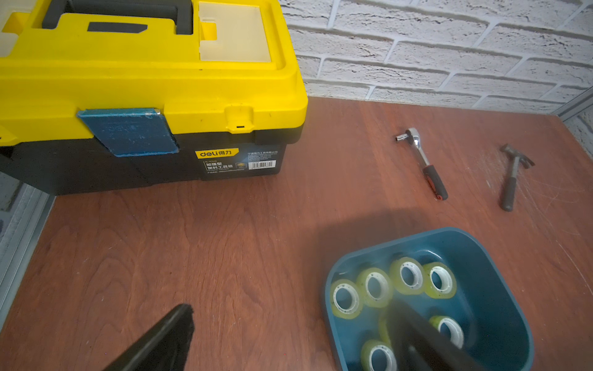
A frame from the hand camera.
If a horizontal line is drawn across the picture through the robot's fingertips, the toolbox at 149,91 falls above it.
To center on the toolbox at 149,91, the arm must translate left.
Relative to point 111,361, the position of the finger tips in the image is higher.
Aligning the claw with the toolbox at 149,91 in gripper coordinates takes 12.7 centimeters left and 7.8 centimeters up.
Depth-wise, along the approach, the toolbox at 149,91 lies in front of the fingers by 14.0 centimeters.
